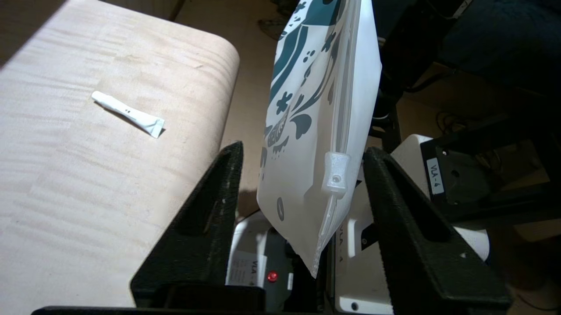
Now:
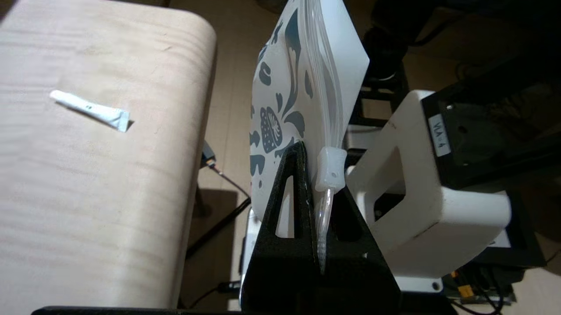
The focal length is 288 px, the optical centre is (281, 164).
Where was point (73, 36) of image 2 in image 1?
[114, 43]
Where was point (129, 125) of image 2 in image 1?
[161, 132]
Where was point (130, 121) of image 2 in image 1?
[163, 129]
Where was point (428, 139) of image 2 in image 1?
[426, 178]
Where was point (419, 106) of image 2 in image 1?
[419, 149]
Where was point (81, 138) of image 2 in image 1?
[116, 138]
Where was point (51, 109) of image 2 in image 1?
[90, 108]
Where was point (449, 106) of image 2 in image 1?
[444, 152]
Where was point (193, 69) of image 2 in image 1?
[219, 88]
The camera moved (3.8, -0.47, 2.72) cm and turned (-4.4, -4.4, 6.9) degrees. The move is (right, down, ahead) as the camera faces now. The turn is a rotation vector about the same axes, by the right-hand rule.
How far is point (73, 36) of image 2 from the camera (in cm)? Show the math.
Match in image 1: (114, 43)
Lens distortion: small
Corrected for the turn = (114, 43) rotated by (4.4, 4.4, -6.9) degrees = (123, 42)
Parallax in x = 123 - 73 = 50 px
Pixels from centre = 123 - 281 = -158 px
Depth = (focal length · move right - pixels from centre · move ahead) / parallax = (288 · 3.8 - (-158) · 2.72) / 50 = (1094.4 - (-429.76)) / 50 = 1524.16 / 50 = 30.5 cm
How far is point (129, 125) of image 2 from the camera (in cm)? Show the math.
Match in image 1: (161, 132)
Lens distortion: small
Corrected for the turn = (161, 132) rotated by (4.4, 4.4, -6.9) degrees = (181, 124)
Parallax in x = 181 - 129 = 52 px
Pixels from centre = 181 - 281 = -100 px
Depth = (focal length · move right - pixels from centre · move ahead) / parallax = (288 · 3.8 - (-100) · 2.72) / 52 = (1094.4 - (-272)) / 52 = 1366.4 / 52 = 26.3 cm
